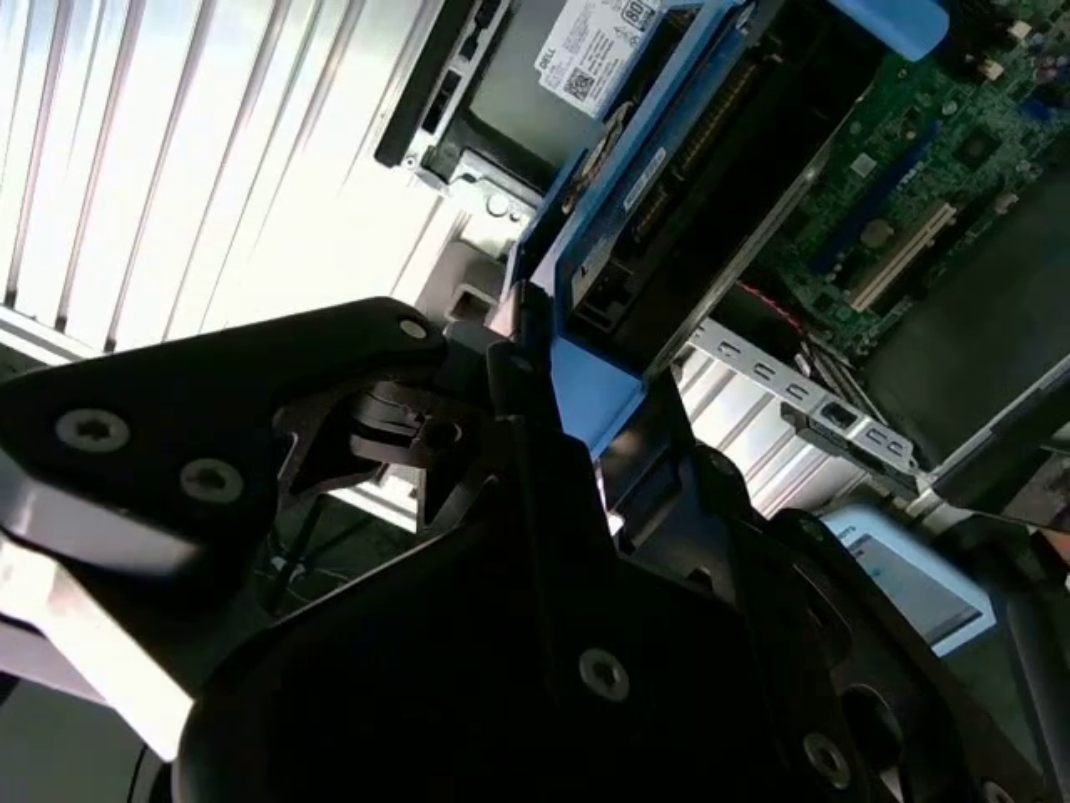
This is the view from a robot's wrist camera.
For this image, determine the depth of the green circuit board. Estimated at 413 mm.
